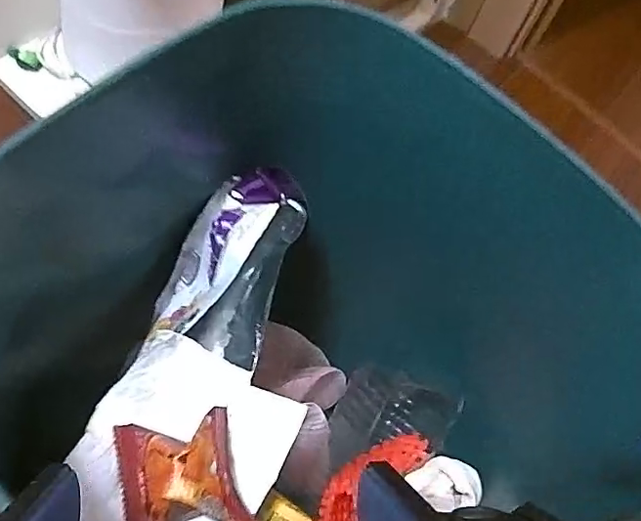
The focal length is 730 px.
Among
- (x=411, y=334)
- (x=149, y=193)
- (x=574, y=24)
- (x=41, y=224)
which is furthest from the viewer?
(x=574, y=24)

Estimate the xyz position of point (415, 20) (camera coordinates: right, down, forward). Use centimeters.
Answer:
(13.5, -32.7, 95.9)

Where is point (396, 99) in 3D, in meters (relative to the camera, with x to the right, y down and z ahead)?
(0.032, -0.066, 0.297)

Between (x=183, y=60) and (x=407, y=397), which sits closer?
(x=183, y=60)

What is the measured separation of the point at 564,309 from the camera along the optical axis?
0.983ft

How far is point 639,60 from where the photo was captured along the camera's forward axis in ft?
3.538

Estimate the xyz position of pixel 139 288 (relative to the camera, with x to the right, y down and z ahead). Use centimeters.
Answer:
(-8.7, 1.3, 34.7)

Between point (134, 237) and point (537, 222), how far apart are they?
0.173 m

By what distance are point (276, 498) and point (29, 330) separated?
0.141 m

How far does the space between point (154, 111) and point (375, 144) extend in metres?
0.100

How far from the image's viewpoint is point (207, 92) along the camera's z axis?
0.930ft

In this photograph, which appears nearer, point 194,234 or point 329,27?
point 329,27

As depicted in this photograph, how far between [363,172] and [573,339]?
119 mm

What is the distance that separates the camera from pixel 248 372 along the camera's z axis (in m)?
0.308

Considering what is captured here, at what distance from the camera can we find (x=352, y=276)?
0.381 m

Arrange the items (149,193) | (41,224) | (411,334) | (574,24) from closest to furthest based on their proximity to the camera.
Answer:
(41,224) < (149,193) < (411,334) < (574,24)

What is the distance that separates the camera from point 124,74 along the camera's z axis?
235 millimetres

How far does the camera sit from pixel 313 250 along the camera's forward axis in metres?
0.381

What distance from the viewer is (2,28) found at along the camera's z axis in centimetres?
73.1

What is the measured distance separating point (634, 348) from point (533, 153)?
84 mm

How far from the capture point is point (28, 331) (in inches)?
10.69

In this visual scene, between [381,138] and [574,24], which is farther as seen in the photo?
[574,24]

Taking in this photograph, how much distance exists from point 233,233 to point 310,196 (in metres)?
0.049
